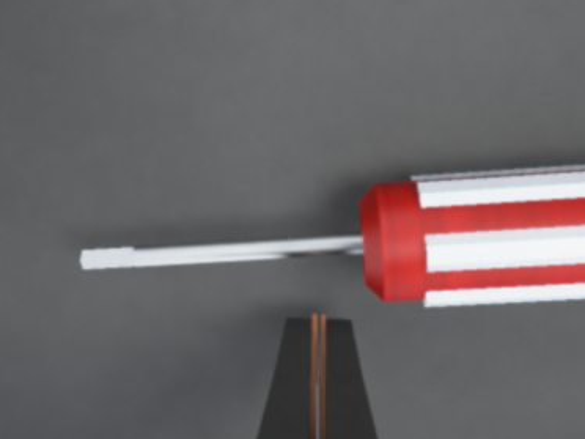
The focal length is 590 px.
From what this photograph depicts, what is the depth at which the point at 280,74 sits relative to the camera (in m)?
0.104

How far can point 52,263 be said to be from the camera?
12.9 centimetres

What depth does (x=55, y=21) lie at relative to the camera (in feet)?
0.328

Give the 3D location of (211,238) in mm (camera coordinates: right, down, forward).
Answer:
(-17, 4, 124)

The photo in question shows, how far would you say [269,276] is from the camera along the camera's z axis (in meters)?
0.129

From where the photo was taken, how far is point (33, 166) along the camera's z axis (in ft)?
0.381

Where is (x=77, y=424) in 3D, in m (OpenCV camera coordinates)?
(-0.054, 0.051, 0.157)

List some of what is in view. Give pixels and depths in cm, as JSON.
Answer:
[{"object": "screwdriver", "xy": [502, 236], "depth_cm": 9.6}]

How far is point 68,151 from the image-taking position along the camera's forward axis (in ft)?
0.374

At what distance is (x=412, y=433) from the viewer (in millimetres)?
154

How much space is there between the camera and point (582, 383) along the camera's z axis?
5.62 inches
